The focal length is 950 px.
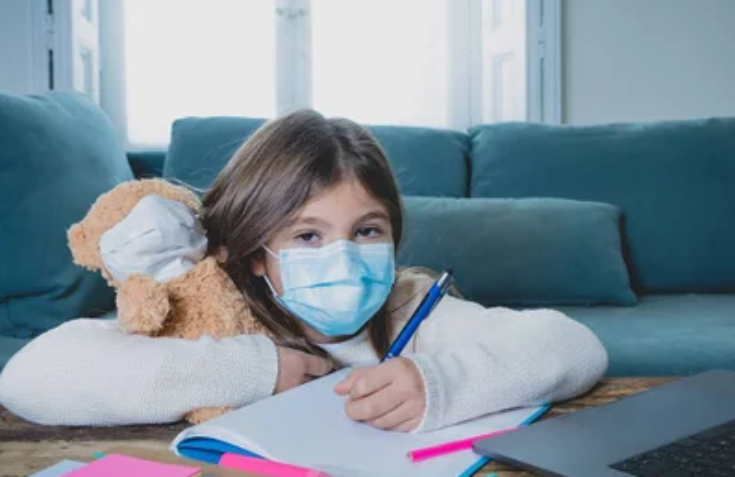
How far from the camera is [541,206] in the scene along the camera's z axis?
7.21 ft

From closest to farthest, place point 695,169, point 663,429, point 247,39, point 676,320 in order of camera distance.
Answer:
point 663,429 → point 676,320 → point 695,169 → point 247,39

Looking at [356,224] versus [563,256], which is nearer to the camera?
[356,224]

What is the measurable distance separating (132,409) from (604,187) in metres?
1.72

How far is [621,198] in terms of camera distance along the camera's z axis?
233 cm

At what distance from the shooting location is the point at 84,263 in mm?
1039

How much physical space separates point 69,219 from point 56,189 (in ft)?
0.22

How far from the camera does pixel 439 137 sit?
248cm

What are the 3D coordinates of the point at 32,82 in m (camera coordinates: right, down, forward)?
(-1.20, -0.56, 3.47)

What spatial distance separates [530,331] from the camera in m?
0.97

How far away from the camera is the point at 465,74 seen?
3.87m

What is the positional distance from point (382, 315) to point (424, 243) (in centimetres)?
85

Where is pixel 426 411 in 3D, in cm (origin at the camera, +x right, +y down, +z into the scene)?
(5, 15, 80)

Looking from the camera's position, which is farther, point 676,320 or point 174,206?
point 676,320

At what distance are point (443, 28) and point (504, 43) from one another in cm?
30

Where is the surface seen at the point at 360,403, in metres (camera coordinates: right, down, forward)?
(-0.01, 0.14, 0.80)

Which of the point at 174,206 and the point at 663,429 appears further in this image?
the point at 174,206

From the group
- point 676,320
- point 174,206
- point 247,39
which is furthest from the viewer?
point 247,39

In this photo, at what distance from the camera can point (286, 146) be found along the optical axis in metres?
1.18

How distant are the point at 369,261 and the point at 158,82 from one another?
2.80 m

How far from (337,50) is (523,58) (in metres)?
0.73

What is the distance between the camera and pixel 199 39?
12.2 ft

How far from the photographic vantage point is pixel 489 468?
2.29 feet
